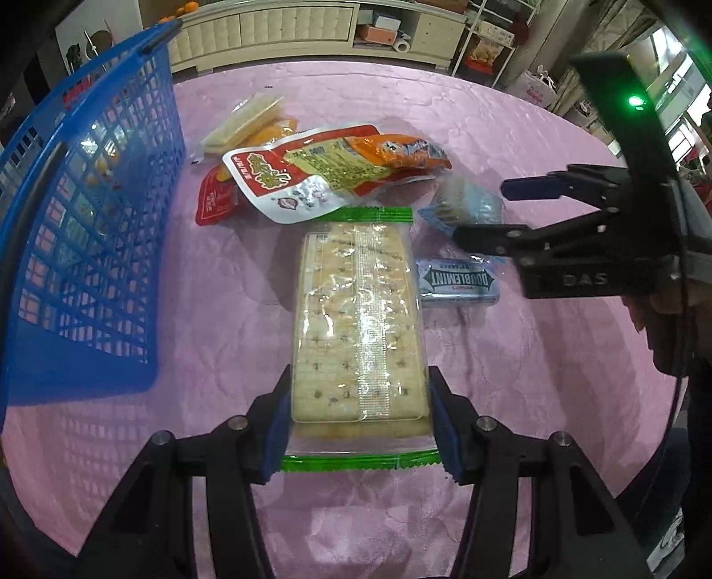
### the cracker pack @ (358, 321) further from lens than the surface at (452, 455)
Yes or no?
Yes

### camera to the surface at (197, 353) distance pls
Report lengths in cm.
12.6 cm

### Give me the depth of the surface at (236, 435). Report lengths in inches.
2.6 in

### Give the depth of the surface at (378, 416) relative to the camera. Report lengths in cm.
9.0 cm

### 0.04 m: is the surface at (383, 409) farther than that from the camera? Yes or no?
Yes

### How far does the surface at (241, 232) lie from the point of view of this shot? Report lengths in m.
0.151 m

